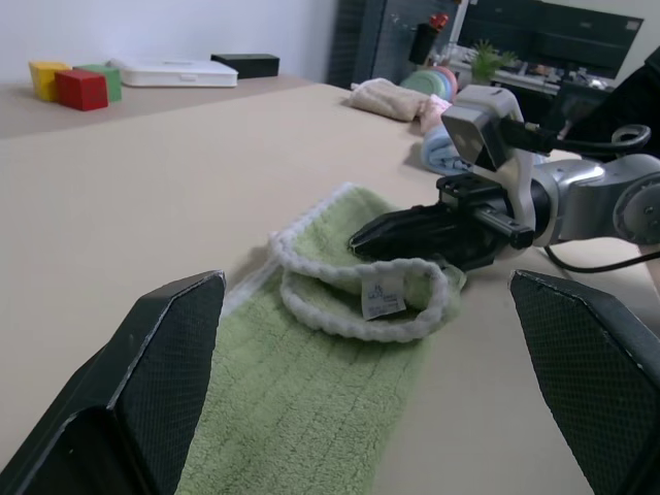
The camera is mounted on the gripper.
true distance the towel at (308, 397) to the point at (600, 168) ... 26.1 cm.
nearer of the towel at (308, 397) and the point at (421, 167) ... The towel at (308, 397).
closer to camera (the point at (639, 460) vs the point at (517, 225)) ... The point at (639, 460).
the point at (251, 365) depth ... 19.2 cm.
the point at (159, 293) camera depth ... 7.9 cm.
